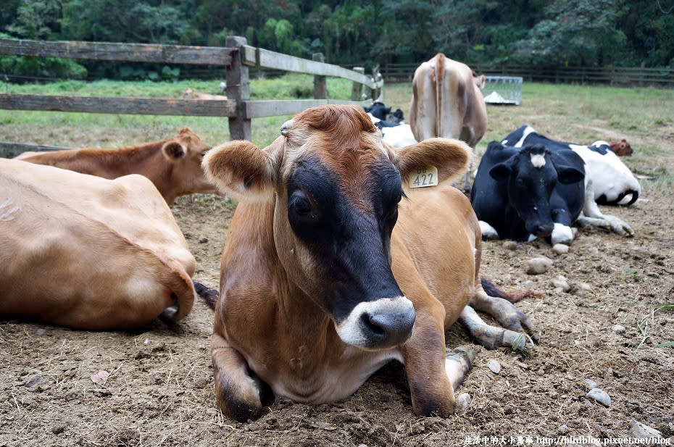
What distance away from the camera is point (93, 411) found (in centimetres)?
253

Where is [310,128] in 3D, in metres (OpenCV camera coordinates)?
(-0.12, -0.43, 2.33)

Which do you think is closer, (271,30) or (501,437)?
(501,437)

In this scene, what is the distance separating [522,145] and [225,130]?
7323 millimetres

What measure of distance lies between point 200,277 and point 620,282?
3.70 metres

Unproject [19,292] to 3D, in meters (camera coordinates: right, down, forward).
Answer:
(-1.97, 0.43, 3.19)

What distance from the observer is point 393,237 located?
3107mm

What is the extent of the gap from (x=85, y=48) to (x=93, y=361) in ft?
16.5

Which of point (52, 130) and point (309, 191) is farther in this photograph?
point (52, 130)

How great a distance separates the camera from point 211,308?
160 inches

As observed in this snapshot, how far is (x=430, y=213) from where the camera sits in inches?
147

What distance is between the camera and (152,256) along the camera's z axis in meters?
3.43

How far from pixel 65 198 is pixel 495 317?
322 cm

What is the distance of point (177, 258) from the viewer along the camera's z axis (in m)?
3.84

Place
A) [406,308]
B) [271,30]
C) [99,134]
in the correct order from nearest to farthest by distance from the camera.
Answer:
[406,308]
[99,134]
[271,30]

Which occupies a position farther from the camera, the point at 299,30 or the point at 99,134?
the point at 299,30

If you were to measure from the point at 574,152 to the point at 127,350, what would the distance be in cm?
621

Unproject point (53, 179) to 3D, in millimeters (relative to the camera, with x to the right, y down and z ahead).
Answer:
(-2114, -330, 3840)

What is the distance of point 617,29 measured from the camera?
4388cm

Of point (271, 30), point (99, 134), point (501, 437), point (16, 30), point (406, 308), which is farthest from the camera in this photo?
point (271, 30)

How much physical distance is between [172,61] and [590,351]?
214 inches

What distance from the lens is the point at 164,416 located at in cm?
251

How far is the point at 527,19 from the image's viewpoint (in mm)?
52188
